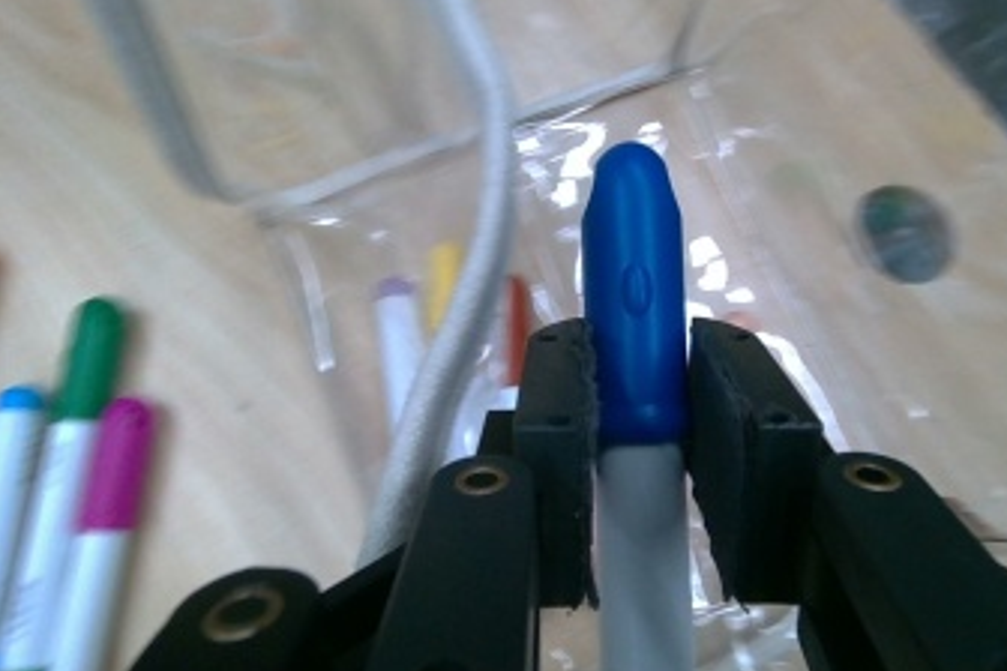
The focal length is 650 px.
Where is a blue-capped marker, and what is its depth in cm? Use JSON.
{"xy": [16, 414], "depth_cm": 22.7}
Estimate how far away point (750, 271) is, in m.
0.29
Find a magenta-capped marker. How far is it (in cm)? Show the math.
Position in the image: (124, 450)
Edges: (106, 528), (133, 399)
Apparent size = √((133 - 106)² + (528 - 399)²) = 132 px
True size ≈ 4.5 cm
Distance from the camera = focal length × true size / apparent size = 650 × 4.5 / 132 = 22.2 cm
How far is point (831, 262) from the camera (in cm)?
29.5
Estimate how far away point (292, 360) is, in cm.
25.6
